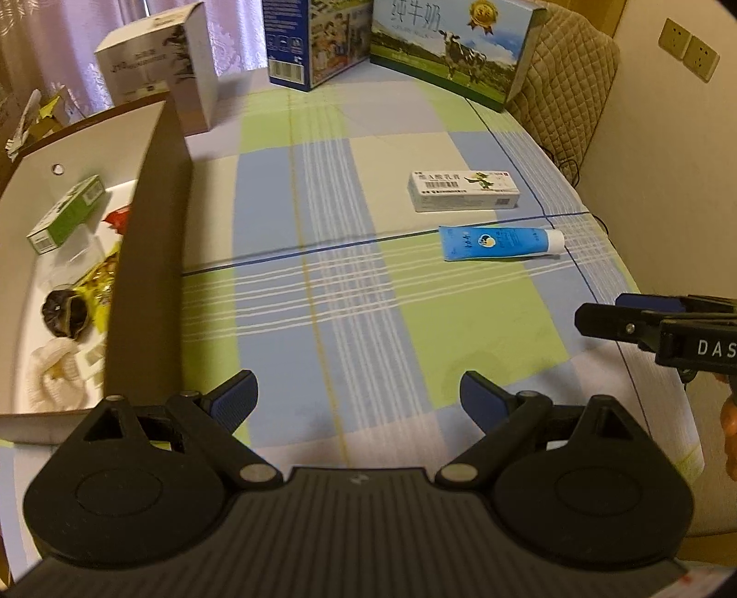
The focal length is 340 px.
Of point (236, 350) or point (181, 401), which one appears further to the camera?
point (236, 350)

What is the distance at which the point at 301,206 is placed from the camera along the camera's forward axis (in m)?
0.359

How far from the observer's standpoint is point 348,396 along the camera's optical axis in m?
0.261

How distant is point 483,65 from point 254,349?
0.529m

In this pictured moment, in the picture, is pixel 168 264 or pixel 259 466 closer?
pixel 259 466

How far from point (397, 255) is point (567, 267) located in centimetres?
19.9

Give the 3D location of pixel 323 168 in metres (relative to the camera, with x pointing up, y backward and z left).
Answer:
(0.147, -0.391, 0.044)

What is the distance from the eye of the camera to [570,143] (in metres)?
0.760

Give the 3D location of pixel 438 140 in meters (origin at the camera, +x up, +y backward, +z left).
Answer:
(0.208, -0.434, -0.108)

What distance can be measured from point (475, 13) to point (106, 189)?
59.9 cm

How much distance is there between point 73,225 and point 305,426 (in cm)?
34.2

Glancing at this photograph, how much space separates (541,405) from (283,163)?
39.2 centimetres

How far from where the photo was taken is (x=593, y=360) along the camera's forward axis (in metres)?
0.281

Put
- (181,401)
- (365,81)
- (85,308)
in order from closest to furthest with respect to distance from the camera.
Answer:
(181,401), (85,308), (365,81)

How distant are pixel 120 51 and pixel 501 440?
20.29 inches

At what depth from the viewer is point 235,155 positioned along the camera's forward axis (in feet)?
1.310

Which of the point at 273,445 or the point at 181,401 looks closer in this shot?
the point at 181,401

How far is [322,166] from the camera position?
394 mm

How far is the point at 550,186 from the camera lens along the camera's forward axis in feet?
1.334

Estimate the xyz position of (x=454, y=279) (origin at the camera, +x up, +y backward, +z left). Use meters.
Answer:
(0.011, -0.324, -0.092)

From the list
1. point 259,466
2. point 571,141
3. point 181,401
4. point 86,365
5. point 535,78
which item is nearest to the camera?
point 259,466

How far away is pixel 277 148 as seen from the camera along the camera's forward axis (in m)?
0.408

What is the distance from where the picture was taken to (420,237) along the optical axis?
0.348 meters
